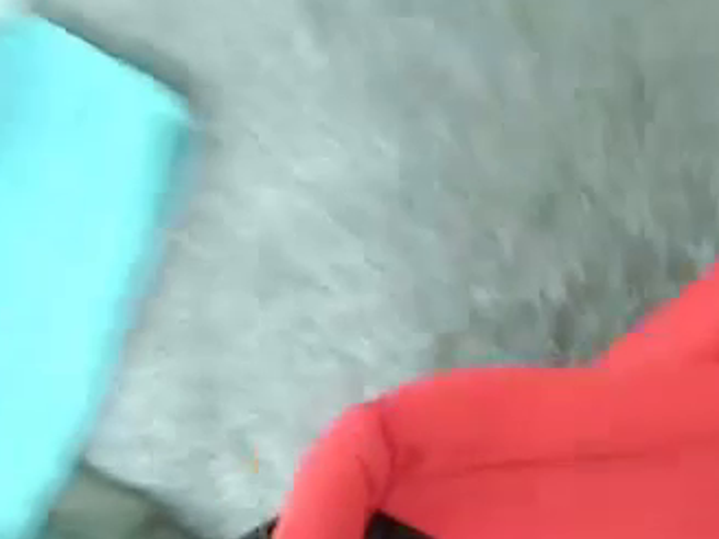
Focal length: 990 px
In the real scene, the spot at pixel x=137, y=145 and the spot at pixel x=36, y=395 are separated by 7.4 centimeters, point to point.
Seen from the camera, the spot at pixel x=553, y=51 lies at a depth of 24.6 centimeters.
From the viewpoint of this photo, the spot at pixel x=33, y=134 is 26.1 centimeters away.
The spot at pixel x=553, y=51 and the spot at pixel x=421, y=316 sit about 7.2 centimeters from each other.
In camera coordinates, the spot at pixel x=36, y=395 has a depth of 26.9 centimeters.
